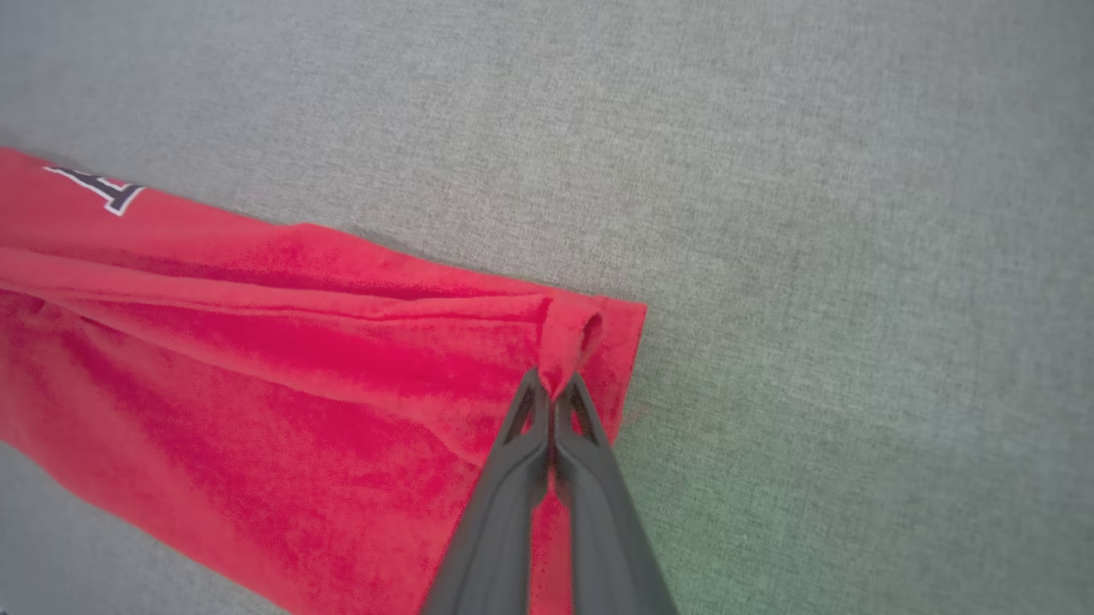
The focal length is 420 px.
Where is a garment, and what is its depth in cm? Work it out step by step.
Position in the image: (260, 370)
Edge pixels: (237, 581), (324, 228)
Apparent size = √((324 − 237)² + (581 − 228)²) = 364 px
Actual size ≈ 12.8 cm
Depth = focal length × actual size ÷ apparent size = 420 × 12.8 ÷ 364 = 14.8 cm
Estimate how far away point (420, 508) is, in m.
0.134
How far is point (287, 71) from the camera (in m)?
0.200
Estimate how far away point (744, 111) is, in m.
0.158
